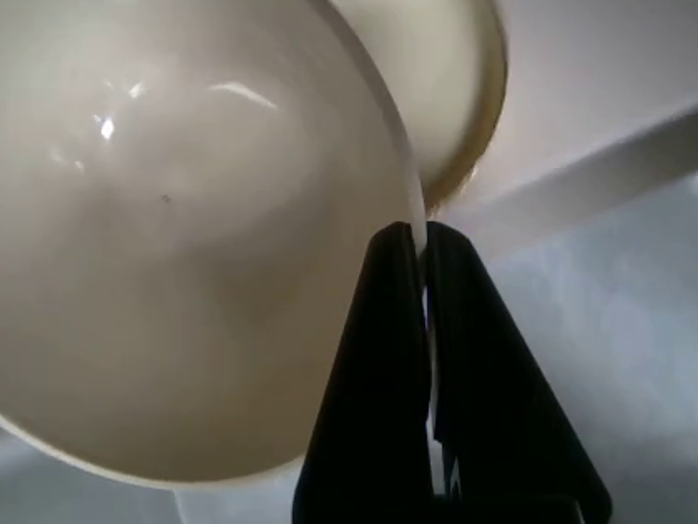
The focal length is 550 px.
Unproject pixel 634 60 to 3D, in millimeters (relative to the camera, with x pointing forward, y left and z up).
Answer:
(239, -131, 93)

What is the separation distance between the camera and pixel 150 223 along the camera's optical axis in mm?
211

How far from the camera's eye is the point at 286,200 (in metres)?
0.197

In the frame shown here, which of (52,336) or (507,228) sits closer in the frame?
(52,336)

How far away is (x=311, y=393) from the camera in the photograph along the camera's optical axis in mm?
175

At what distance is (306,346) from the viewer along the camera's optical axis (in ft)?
0.611

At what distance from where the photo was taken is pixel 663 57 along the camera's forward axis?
0.234m

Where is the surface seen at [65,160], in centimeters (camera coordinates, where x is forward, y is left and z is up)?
(20.0, 10.2, 3.7)

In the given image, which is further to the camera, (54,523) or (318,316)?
(54,523)

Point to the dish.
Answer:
[452, 55]

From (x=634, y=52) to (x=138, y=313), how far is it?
24.1 centimetres

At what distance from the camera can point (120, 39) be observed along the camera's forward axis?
18.4cm

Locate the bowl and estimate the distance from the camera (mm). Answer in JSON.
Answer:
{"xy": [132, 220], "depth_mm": 210}

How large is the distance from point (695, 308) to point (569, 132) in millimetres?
448

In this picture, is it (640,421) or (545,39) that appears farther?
(640,421)

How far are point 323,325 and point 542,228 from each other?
42.2 centimetres

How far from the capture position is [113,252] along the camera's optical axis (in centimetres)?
20.9

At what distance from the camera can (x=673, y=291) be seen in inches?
23.18

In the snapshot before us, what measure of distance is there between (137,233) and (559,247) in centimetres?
54.2
